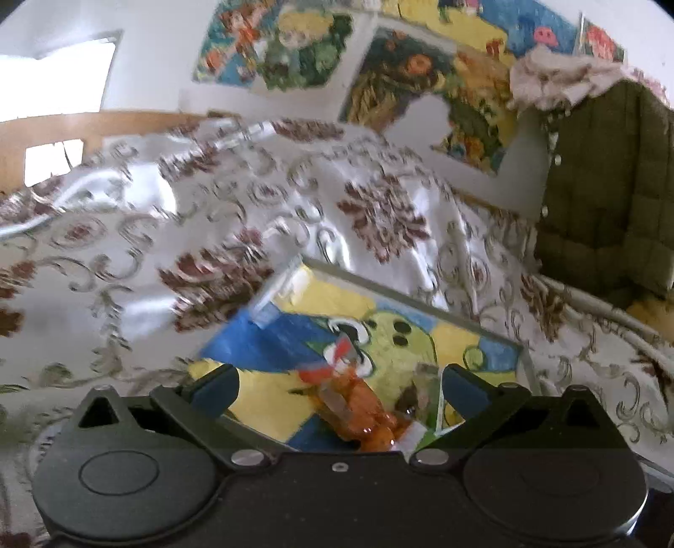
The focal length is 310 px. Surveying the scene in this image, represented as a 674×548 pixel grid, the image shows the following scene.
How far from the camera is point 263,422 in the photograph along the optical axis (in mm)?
250

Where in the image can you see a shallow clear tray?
[402,355]

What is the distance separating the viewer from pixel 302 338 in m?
0.346

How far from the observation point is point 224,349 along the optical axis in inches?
10.44

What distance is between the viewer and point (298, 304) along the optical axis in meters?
0.386

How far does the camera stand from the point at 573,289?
54.9 centimetres

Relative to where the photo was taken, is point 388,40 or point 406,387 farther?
point 388,40

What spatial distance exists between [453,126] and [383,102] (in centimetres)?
23.1

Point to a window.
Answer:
(55, 84)

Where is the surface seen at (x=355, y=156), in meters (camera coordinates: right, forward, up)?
(0.031, 0.592, 0.269)

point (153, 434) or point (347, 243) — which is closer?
point (153, 434)

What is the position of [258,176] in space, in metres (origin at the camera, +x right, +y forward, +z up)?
(-0.138, 0.497, 0.192)

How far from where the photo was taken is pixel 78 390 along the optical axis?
6.40 inches

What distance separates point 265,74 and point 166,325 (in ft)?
2.994

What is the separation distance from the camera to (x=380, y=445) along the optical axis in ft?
0.769

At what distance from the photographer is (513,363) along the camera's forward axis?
39.7 cm

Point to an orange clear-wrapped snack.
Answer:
(362, 409)

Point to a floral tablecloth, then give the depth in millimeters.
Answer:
(210, 235), 413 millimeters

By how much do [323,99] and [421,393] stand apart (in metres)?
0.895

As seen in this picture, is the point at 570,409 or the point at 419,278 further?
the point at 419,278

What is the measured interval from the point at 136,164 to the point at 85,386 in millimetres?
345

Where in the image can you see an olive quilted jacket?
[607,197]
